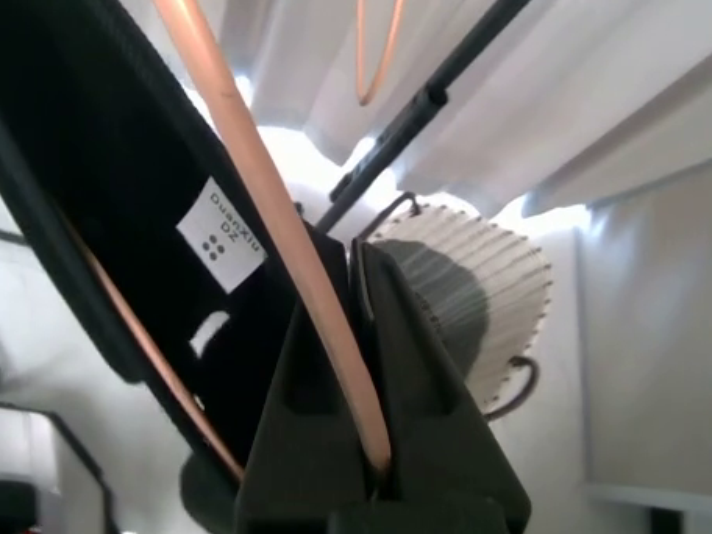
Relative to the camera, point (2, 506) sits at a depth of 0.664 m.
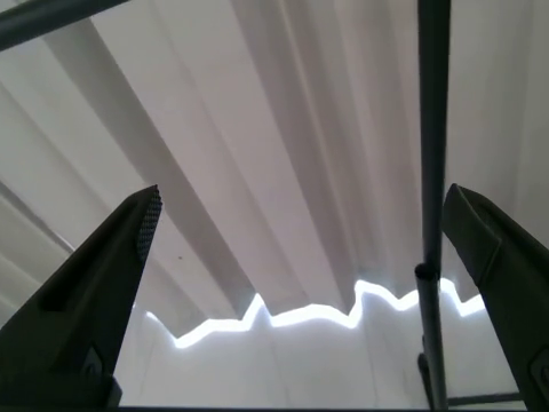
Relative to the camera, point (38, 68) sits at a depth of 0.728 m.
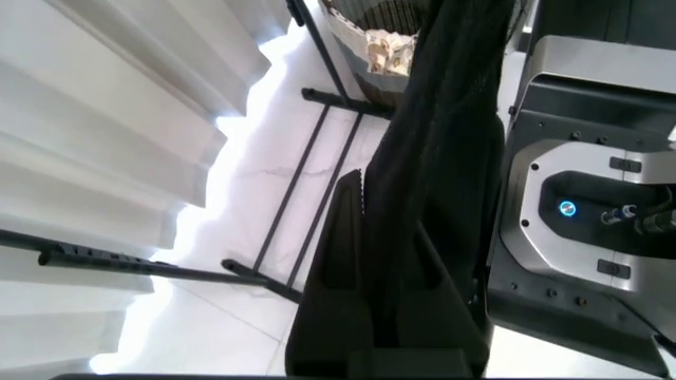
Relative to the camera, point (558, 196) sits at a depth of 0.349 m.
